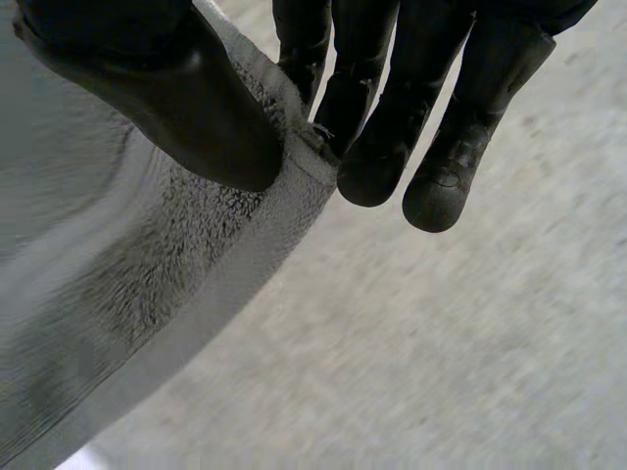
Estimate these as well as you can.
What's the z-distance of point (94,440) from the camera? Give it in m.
Looks like 0.567 m.
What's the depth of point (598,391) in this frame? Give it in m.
Roughly 0.595 m.
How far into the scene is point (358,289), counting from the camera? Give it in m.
0.590 m, roughly.
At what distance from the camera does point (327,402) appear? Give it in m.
Looks like 0.582 m.
